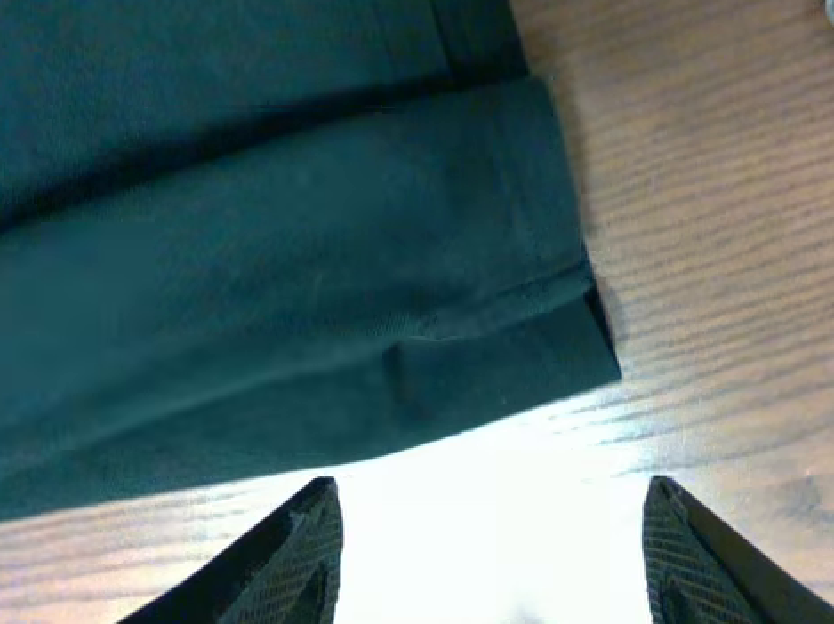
In this picture, the dark fabric at (276, 297) is left of the gripper or right? That's left.
How far is it, along the gripper's heading, from the fingertips to the dark fabric at (276, 297) (meters)? 0.088 metres from the fingertips.
